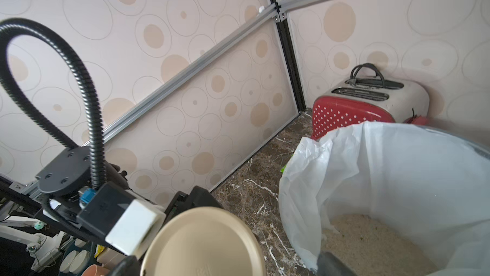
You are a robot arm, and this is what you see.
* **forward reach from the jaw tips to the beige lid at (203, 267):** 1.4 cm
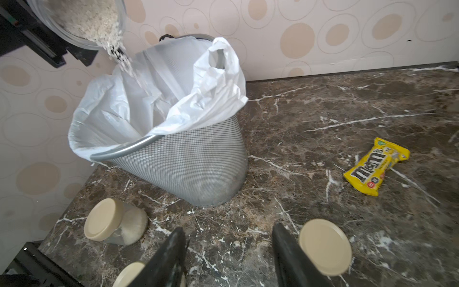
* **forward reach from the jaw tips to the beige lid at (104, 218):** 17.9 cm
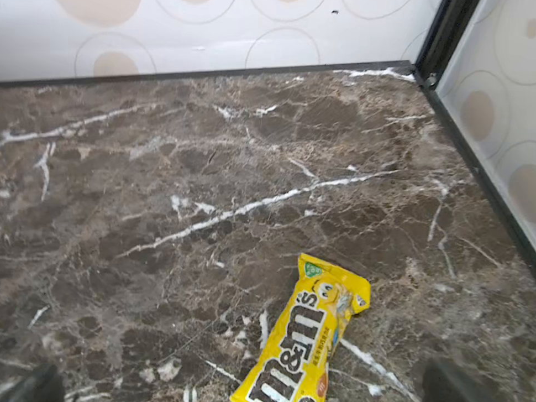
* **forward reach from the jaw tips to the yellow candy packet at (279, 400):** 8.8 cm
